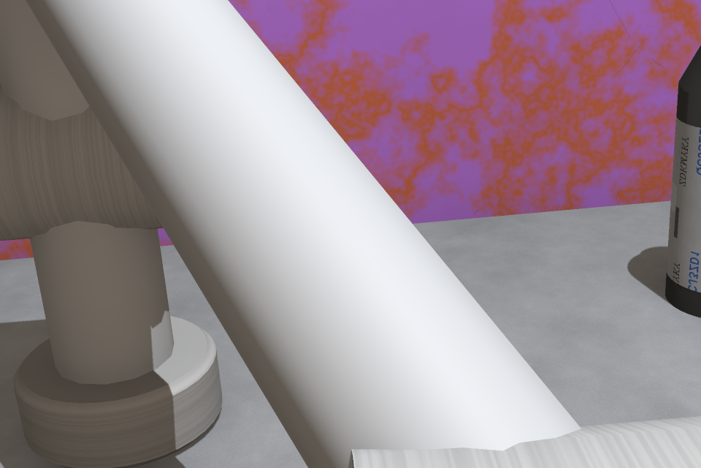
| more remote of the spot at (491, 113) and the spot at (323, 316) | the spot at (491, 113) |
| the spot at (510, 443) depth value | 19.1 centimeters |
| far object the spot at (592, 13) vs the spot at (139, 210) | the spot at (592, 13) |
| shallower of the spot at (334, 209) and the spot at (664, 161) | the spot at (334, 209) |
